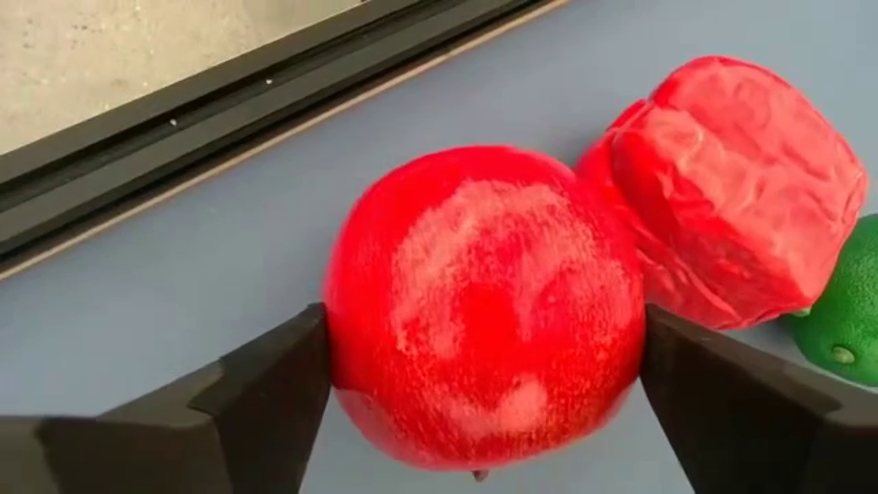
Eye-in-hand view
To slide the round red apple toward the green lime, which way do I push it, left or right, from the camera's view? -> right
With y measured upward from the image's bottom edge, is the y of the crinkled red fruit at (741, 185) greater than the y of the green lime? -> yes
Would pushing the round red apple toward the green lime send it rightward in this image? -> yes
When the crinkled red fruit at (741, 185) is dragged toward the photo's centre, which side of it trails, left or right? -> right
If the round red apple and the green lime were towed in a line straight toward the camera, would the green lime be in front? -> no
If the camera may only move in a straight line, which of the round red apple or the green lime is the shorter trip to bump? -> the round red apple
